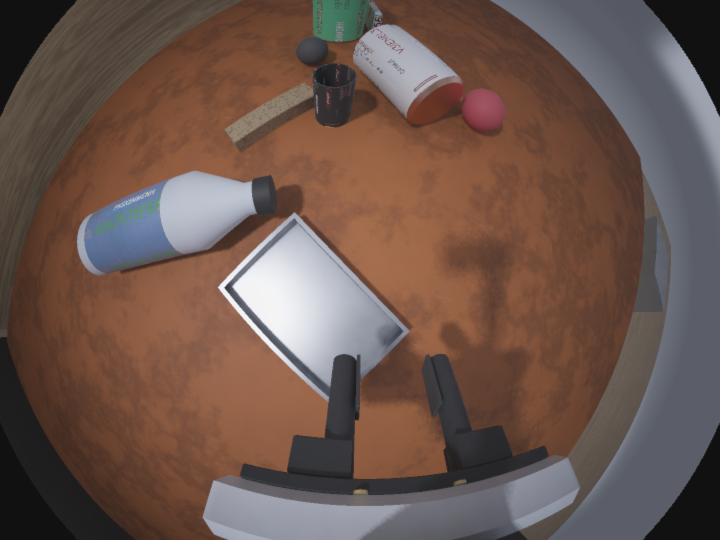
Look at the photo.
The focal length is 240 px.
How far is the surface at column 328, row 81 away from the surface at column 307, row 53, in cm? ~7.3 cm
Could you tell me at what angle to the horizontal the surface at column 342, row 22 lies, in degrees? ~90 deg
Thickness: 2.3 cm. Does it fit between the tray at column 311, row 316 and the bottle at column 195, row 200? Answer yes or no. no
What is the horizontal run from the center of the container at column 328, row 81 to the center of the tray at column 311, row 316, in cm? ~19.9 cm
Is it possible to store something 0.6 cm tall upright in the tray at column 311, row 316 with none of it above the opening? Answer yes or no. yes
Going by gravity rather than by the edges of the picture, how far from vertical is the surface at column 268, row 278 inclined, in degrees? ~90 deg
